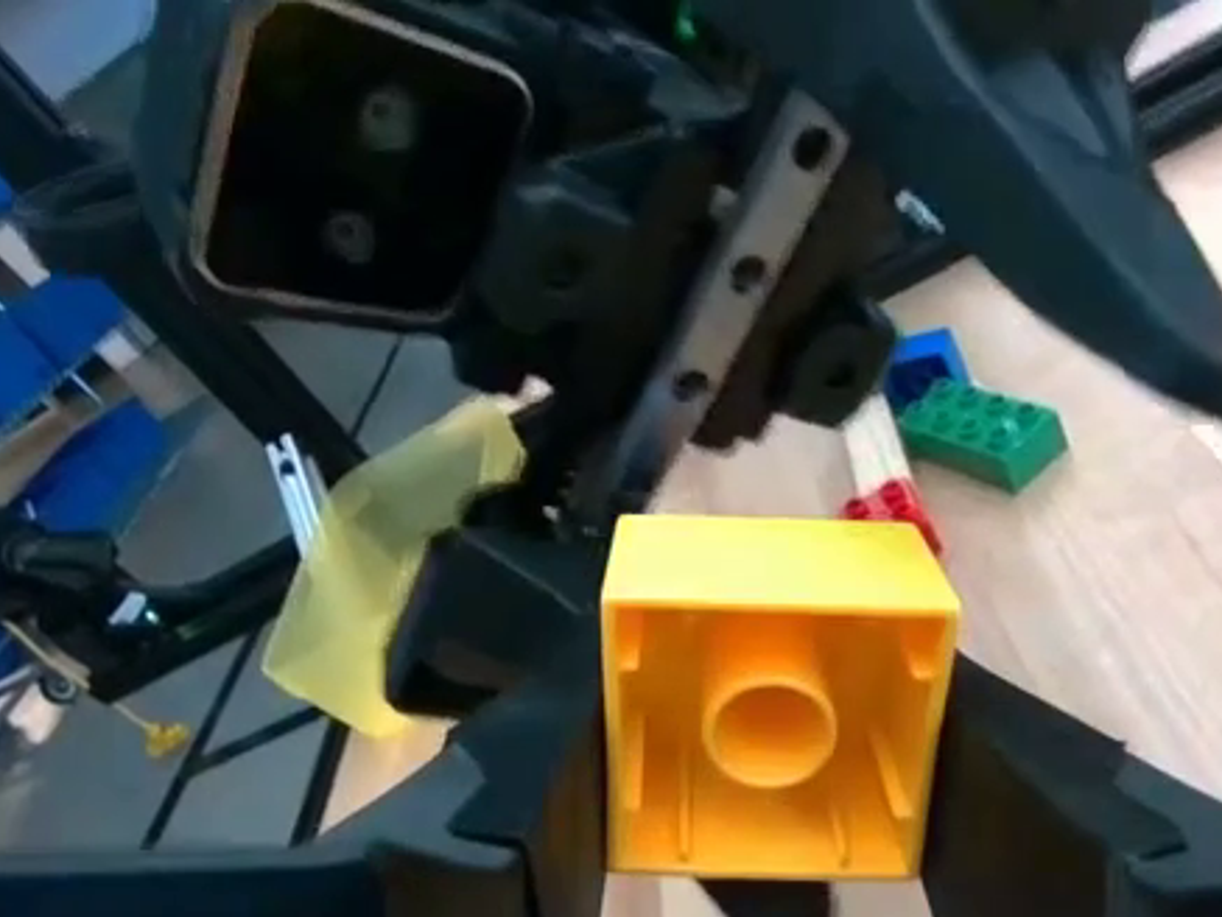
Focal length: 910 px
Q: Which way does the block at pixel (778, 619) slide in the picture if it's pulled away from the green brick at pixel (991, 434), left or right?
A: Left
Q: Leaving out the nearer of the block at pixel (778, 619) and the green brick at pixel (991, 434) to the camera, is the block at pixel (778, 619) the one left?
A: No
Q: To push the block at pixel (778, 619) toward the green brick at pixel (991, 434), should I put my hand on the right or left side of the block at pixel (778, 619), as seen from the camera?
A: Left
